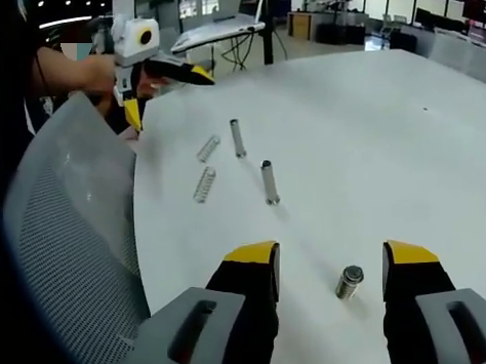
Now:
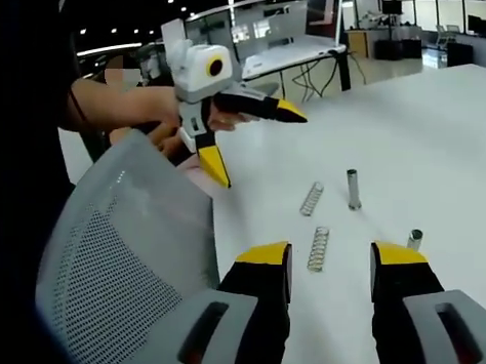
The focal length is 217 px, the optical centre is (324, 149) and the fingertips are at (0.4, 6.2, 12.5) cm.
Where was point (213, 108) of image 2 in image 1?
[143, 73]
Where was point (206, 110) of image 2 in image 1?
[137, 74]
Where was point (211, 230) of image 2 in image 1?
[132, 180]
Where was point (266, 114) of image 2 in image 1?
[183, 78]
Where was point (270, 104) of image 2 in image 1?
[186, 69]
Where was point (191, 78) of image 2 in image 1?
[126, 46]
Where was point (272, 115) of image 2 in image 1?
[188, 79]
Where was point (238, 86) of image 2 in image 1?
[163, 54]
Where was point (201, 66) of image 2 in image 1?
[134, 35]
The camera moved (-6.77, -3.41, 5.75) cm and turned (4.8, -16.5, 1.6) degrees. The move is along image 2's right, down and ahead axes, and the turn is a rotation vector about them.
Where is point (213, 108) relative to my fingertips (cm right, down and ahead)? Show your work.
In image 1: (143, 73)
Lens distortion: too large to triangulate
Depth by eye ~ 26.6 cm
Right of the camera ~ -15.1 cm
Down from the camera ~ -5.7 cm
Offset = (right, down, depth) - fingertips = (-15.1, -5.7, 26.6) - (0.4, 6.2, 12.5) = (-15.5, -11.9, 14.1) cm
Would the fingertips close on that exact spot? no
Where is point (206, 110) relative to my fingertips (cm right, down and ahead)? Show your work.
In image 1: (137, 74)
Lens distortion: too large to triangulate
Depth by eye ~ 24.8 cm
Right of the camera ~ -15.2 cm
Down from the camera ~ -5.1 cm
Offset = (right, down, depth) - fingertips = (-15.2, -5.1, 24.8) - (0.4, 6.2, 12.5) = (-15.6, -11.3, 12.3) cm
Would the fingertips close on that exact spot? no
